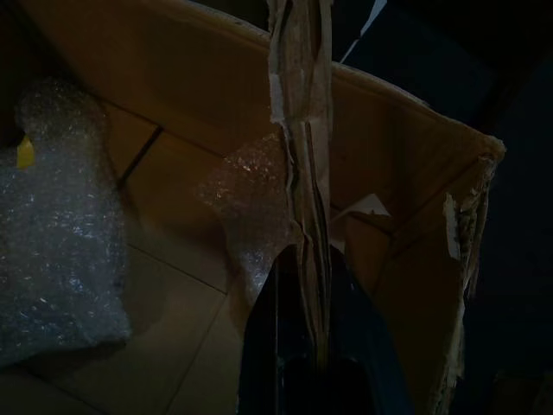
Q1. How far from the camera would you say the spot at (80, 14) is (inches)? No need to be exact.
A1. 9in from the camera.

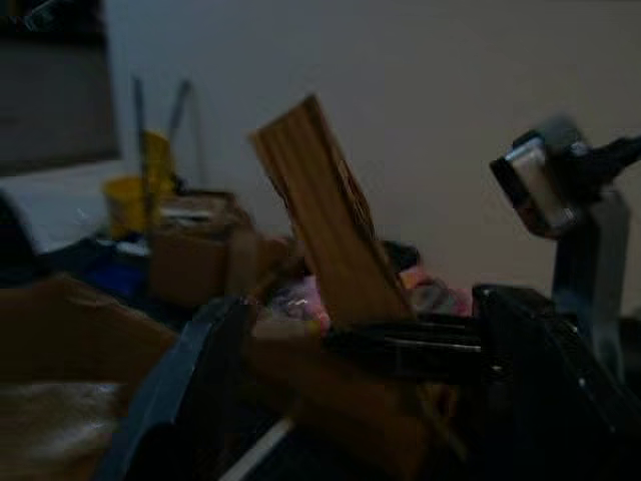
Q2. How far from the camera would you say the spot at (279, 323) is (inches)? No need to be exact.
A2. 32in from the camera.

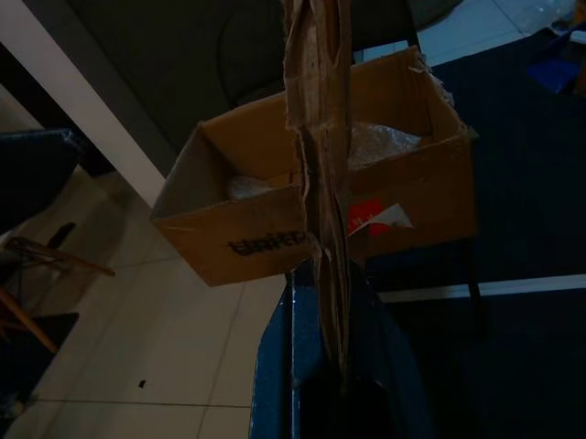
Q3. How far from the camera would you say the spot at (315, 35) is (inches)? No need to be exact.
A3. 3in from the camera.

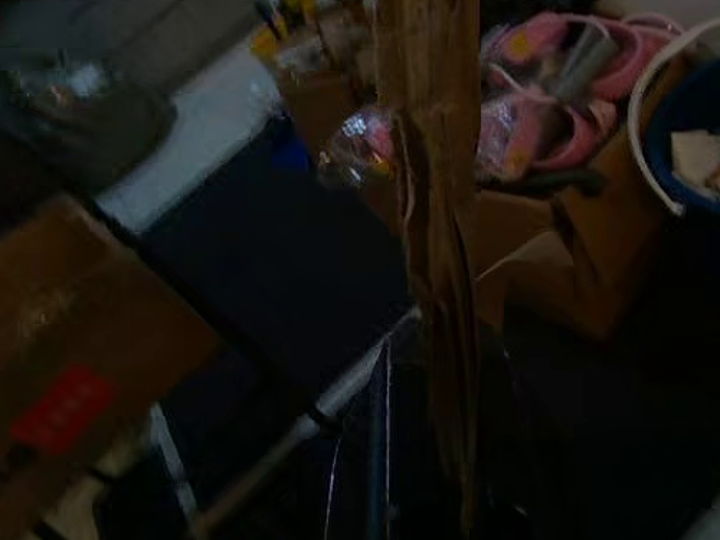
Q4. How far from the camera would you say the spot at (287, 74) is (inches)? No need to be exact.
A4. 57in from the camera.

